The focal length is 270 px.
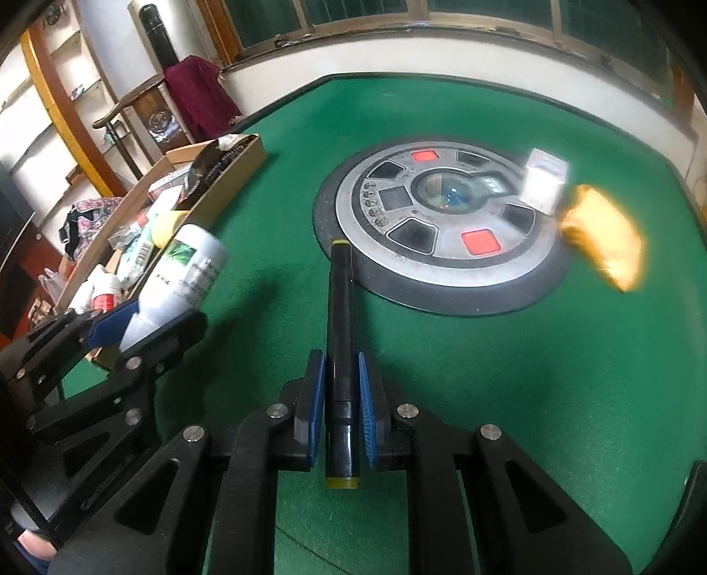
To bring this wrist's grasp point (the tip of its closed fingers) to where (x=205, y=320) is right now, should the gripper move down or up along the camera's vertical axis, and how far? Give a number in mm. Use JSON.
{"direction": "up", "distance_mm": 22}

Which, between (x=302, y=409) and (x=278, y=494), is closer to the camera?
(x=302, y=409)

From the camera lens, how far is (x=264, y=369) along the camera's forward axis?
154 millimetres

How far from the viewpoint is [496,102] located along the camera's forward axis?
31.1cm

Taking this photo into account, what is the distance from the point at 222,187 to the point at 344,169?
12.6 cm

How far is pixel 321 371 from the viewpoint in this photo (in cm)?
10.5

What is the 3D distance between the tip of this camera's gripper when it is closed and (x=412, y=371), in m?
0.037

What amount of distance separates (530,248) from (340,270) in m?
0.135

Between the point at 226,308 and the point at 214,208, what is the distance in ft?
0.396

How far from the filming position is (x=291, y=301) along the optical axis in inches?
6.99

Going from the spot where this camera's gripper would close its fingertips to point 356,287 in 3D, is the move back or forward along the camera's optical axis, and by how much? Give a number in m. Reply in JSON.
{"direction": "forward", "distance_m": 0.043}

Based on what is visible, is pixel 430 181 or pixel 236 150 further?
pixel 236 150

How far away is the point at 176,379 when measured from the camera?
162 mm

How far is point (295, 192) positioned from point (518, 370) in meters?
0.233

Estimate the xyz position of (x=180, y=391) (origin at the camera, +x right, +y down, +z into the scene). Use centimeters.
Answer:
(-10.9, 6.8, 15.6)

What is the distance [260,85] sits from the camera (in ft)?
4.325

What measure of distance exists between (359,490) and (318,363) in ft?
0.224

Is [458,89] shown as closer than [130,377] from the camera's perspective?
No

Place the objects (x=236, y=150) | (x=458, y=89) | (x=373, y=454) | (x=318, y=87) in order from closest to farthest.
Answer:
(x=373, y=454), (x=236, y=150), (x=458, y=89), (x=318, y=87)

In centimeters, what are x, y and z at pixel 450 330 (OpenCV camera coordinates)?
(6.2, 2.1, 14.2)

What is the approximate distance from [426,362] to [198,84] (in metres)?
1.146

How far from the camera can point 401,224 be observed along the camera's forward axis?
19.4 cm

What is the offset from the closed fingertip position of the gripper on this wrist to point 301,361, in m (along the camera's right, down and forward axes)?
(-0.023, 0.003, 0.023)

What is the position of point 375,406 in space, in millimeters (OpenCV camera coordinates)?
(11, 36, 81)

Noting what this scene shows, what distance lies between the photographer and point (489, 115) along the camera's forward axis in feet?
0.928

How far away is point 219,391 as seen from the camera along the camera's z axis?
15.1cm

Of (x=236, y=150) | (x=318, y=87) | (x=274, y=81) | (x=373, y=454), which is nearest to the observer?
(x=373, y=454)
